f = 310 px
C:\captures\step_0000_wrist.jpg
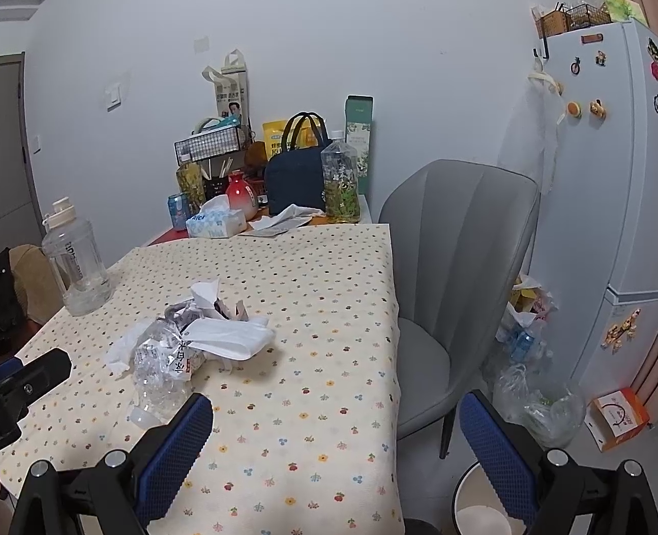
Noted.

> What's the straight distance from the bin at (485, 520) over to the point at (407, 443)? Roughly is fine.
approximately 47 cm
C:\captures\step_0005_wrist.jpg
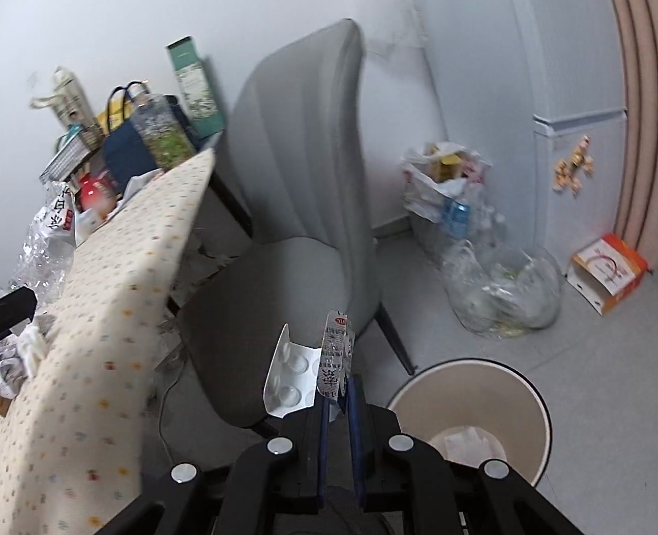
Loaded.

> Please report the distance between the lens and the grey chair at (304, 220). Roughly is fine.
approximately 74 cm
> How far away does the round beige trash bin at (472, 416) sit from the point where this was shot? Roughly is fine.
approximately 49 cm
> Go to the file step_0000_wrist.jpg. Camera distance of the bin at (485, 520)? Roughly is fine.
approximately 48 cm
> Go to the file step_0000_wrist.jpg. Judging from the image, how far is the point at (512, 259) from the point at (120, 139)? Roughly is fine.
approximately 153 cm
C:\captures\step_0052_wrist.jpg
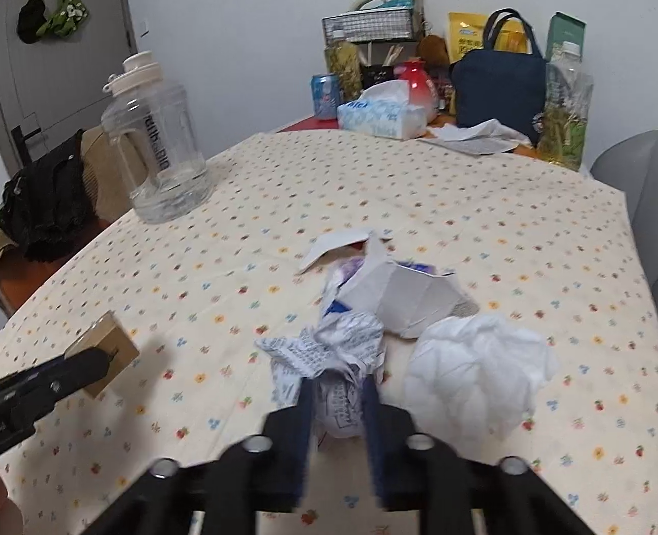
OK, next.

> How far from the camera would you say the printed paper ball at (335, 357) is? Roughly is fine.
approximately 13 cm
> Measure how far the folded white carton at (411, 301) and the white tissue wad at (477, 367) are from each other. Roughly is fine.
approximately 5 cm
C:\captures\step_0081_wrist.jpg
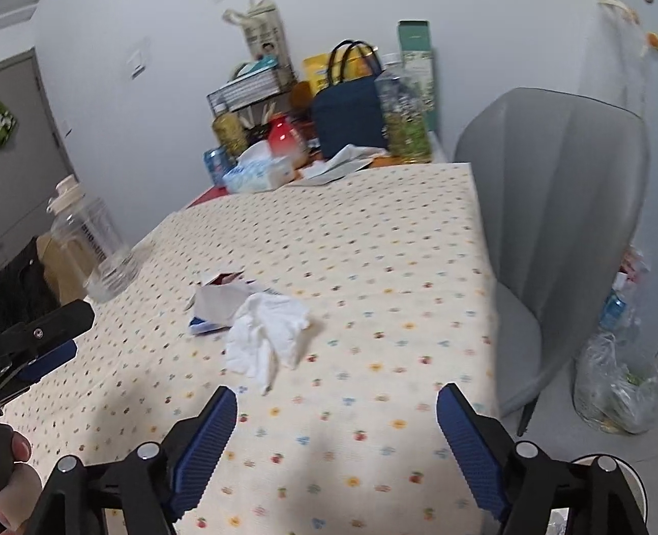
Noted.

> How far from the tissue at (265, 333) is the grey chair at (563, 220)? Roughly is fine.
approximately 55 cm
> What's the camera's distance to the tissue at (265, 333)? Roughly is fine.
approximately 24 cm
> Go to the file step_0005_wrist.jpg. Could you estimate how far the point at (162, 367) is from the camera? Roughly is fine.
approximately 124 cm
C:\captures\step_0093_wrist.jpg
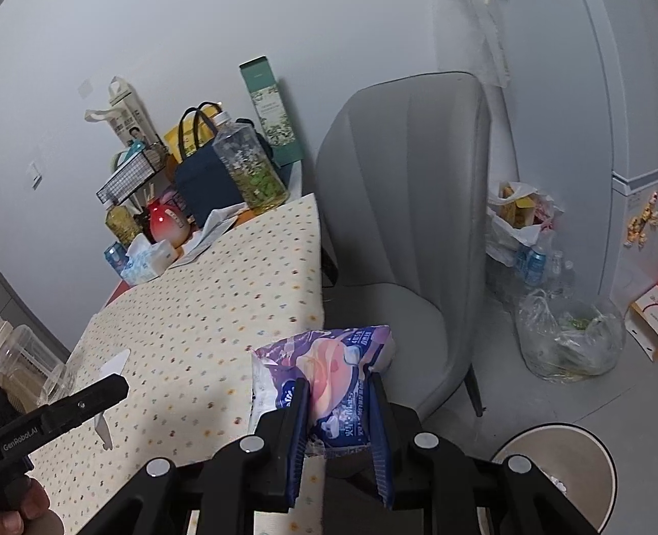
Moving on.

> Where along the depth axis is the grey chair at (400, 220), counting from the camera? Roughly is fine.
approximately 64 cm
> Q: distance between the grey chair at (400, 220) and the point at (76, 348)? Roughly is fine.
approximately 86 cm
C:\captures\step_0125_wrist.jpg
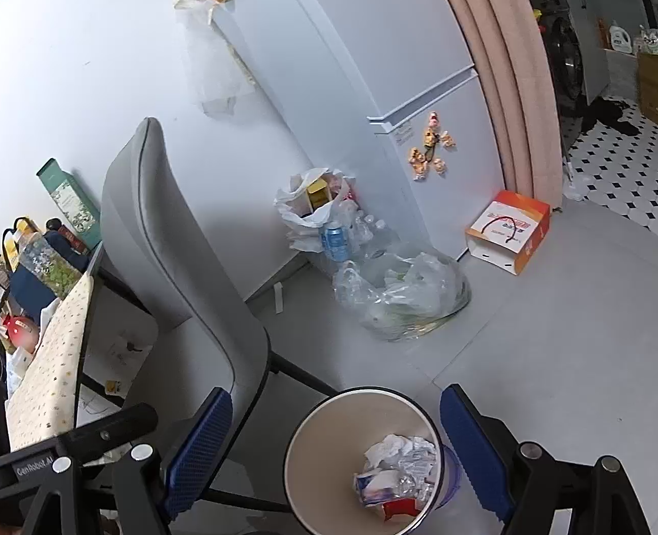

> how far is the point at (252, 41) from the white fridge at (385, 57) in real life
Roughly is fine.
approximately 42 cm
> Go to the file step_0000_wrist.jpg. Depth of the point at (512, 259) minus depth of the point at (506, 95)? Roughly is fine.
approximately -43 cm
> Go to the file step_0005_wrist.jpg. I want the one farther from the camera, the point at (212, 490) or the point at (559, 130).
the point at (559, 130)
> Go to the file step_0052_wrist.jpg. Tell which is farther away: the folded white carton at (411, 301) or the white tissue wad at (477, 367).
the folded white carton
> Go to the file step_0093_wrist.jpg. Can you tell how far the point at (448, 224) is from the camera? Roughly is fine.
approximately 45 cm
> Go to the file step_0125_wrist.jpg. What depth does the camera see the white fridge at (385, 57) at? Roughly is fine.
approximately 60 cm
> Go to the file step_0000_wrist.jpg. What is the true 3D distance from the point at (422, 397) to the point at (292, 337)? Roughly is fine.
approximately 40 cm
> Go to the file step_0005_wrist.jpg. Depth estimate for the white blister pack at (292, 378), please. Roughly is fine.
approximately 13 cm
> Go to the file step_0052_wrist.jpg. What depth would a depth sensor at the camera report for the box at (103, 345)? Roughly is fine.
approximately 14 cm
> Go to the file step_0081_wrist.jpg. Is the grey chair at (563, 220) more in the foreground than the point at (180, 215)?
yes
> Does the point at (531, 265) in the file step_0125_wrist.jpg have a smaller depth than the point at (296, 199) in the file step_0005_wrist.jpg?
no
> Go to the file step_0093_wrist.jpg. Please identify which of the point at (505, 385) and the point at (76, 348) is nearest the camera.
the point at (76, 348)
